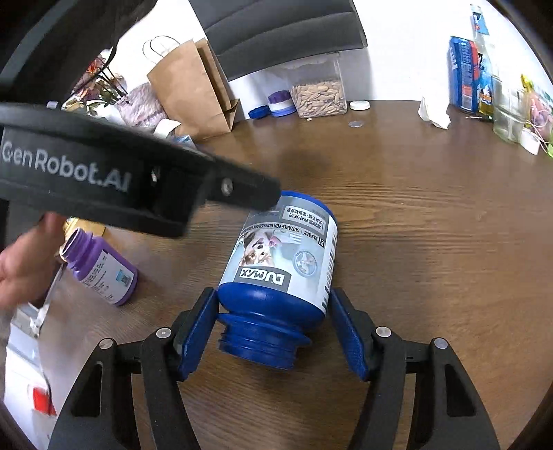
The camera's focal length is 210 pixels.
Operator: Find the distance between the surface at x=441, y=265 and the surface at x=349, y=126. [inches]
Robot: 10.2 inches
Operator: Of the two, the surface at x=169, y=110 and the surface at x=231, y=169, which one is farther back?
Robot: the surface at x=169, y=110
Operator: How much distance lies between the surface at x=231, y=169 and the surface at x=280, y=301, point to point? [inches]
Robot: 2.3 inches
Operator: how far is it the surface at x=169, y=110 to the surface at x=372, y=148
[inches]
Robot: 20.8 inches
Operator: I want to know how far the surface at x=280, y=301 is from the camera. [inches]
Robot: 3.5 inches
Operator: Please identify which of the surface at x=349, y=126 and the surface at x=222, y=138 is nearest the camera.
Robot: the surface at x=349, y=126
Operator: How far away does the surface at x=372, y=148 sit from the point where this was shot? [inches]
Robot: 9.4 inches
